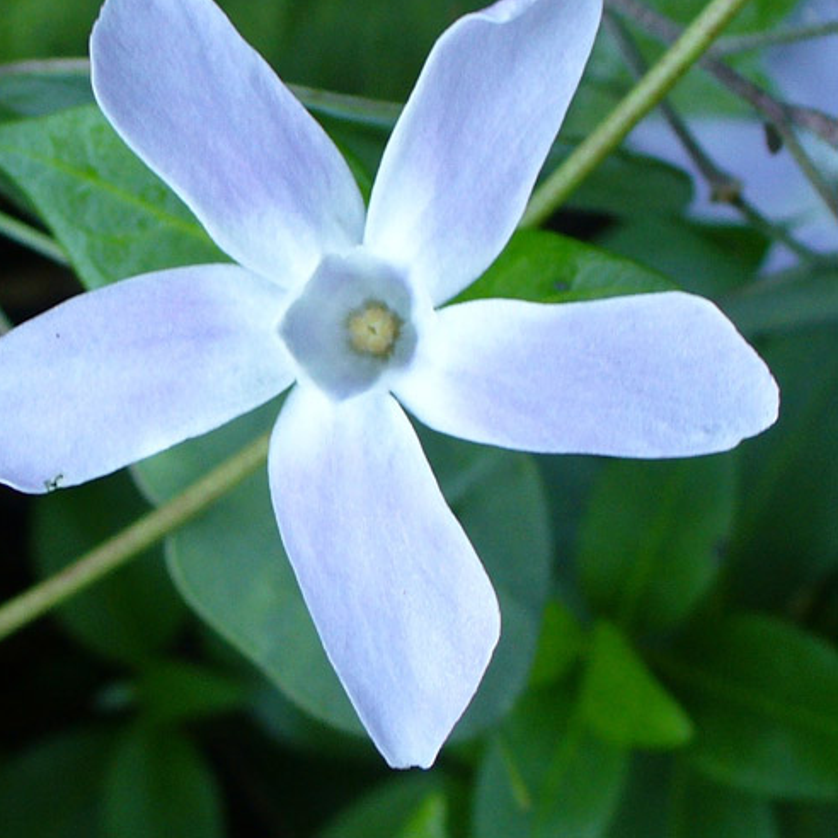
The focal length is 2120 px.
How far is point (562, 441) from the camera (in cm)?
10.0
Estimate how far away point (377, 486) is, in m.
0.106
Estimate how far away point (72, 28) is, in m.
0.133
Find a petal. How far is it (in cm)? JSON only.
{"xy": [382, 568], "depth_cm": 10.3}
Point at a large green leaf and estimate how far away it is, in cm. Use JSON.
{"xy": [271, 595], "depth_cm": 12.4}
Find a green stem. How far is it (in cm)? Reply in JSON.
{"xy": [63, 581], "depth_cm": 12.0}
